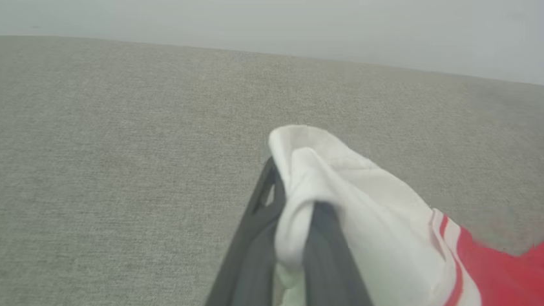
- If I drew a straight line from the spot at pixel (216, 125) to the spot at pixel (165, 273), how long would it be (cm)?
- Close to 13.8 centimetres.
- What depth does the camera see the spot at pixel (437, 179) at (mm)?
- Close to 260 millimetres.
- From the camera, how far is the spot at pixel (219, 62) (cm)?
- The spot at pixel (219, 62) sits about 39.8 centimetres away.
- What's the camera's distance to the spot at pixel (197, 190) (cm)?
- 23.3 centimetres, roughly.
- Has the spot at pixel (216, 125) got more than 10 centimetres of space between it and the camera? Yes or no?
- yes
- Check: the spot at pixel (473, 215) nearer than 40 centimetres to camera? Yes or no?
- yes
